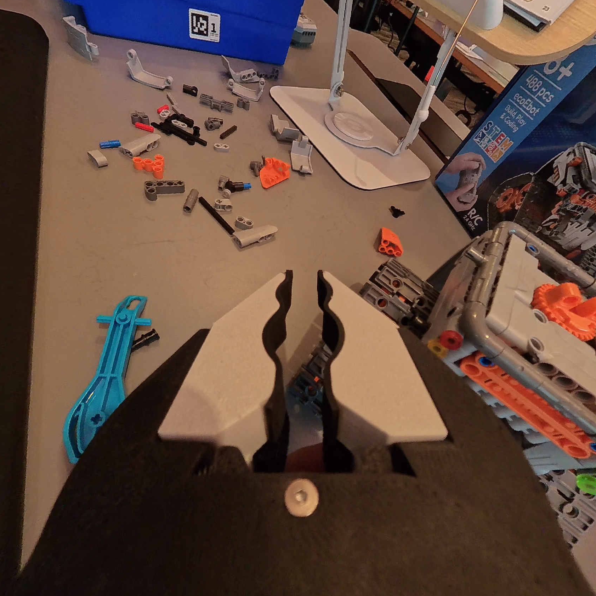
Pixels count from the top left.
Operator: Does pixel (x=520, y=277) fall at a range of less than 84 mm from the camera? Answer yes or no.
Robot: no
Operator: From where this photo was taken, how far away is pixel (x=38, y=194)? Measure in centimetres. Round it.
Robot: It's 21 cm away.
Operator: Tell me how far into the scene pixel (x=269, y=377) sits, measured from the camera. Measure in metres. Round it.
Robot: It's about 0.08 m away.
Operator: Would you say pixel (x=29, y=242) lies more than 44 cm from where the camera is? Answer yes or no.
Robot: no
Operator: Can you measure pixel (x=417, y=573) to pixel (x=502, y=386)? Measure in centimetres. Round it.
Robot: It comes to 9 cm.
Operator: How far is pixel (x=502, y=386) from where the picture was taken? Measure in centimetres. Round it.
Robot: It's roughly 11 cm from the lens.
